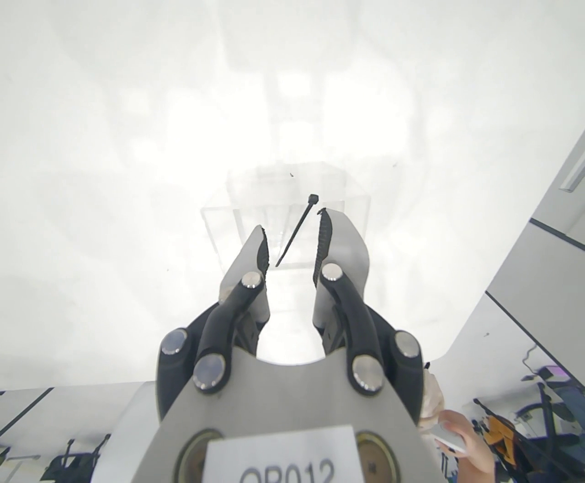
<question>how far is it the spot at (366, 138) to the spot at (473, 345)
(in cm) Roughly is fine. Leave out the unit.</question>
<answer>237</answer>
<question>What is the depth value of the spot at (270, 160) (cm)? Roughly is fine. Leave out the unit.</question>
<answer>14</answer>
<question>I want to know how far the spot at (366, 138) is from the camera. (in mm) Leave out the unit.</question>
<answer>132</answer>
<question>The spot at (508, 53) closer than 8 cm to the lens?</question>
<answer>No.</answer>
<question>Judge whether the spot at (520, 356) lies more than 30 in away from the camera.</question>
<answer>Yes.</answer>
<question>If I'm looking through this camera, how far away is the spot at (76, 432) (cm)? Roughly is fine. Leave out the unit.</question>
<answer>216</answer>
